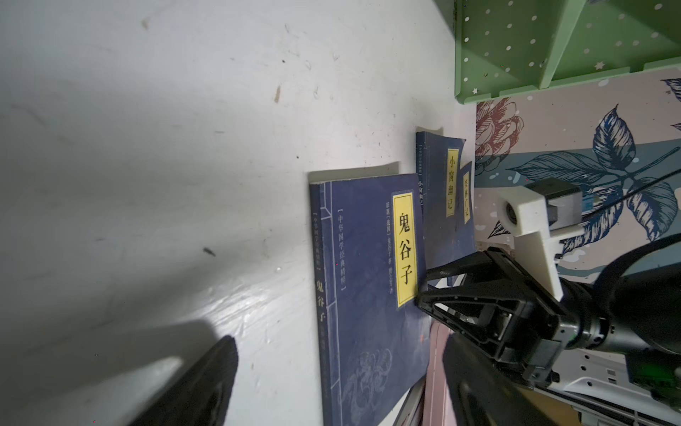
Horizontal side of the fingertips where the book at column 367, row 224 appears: right
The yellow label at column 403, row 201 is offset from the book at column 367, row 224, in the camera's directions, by 0.034 meters right, 0.015 meters up and 0.036 meters forward.
